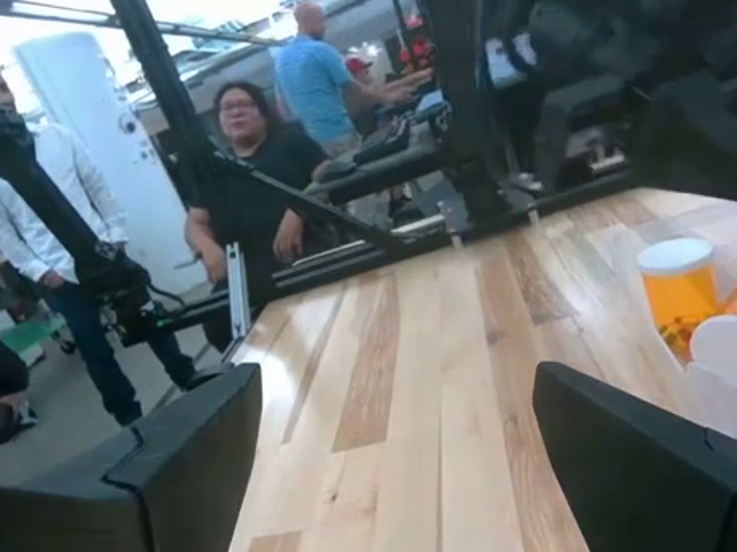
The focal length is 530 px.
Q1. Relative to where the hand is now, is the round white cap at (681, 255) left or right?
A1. Right.

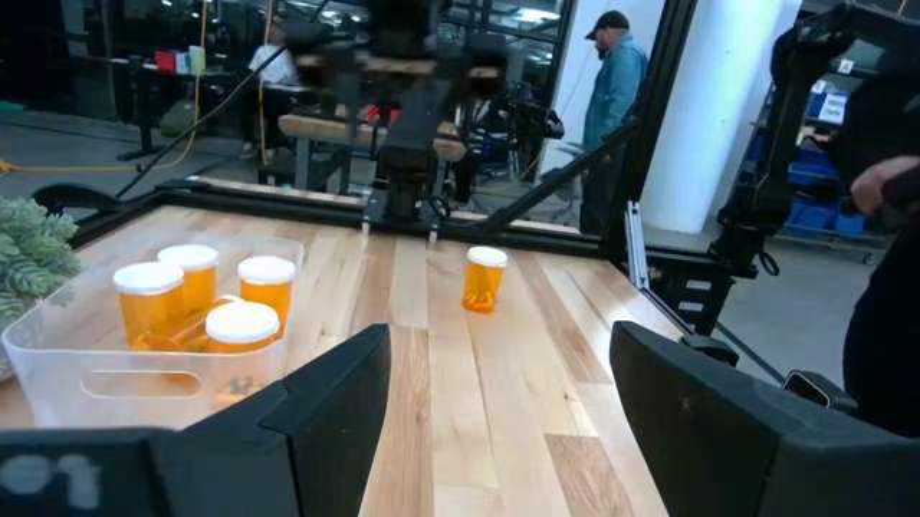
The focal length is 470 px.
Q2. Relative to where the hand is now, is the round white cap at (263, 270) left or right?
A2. Left.

